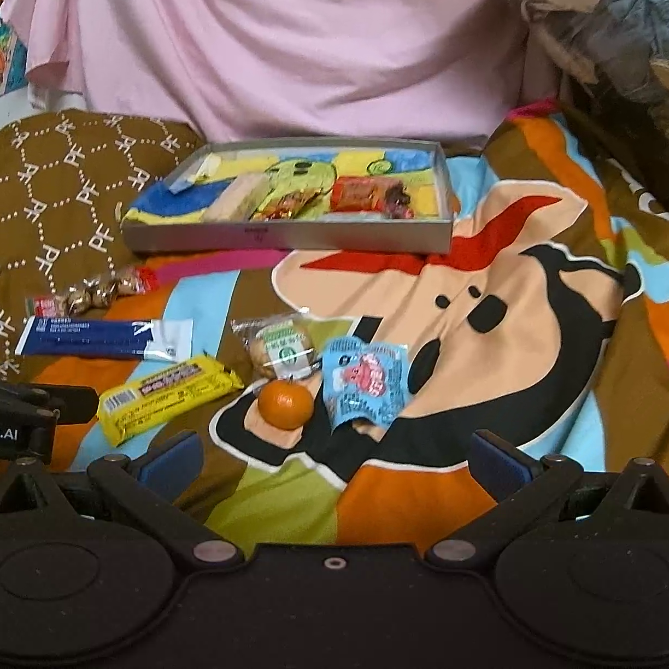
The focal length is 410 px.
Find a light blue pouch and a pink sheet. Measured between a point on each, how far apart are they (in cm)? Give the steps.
Light blue pouch: at (364, 382), depth ≈ 27.8 cm
Pink sheet: at (276, 46), depth ≈ 50.8 cm
Gap across the image ≈ 48.7 cm
Depth gap = 50.8 - 27.8 = 23.0 cm
Straight-line distance = √(gap across the image² + depth gap²) = √(48.7² + 23.0²) = 53.9 cm
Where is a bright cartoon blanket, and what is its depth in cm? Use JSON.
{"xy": [522, 298], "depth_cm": 26.9}
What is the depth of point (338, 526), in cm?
17.8
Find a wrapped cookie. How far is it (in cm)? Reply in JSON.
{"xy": [283, 348], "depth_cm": 30.5}
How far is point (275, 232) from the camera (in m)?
0.373
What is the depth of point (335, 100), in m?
0.541
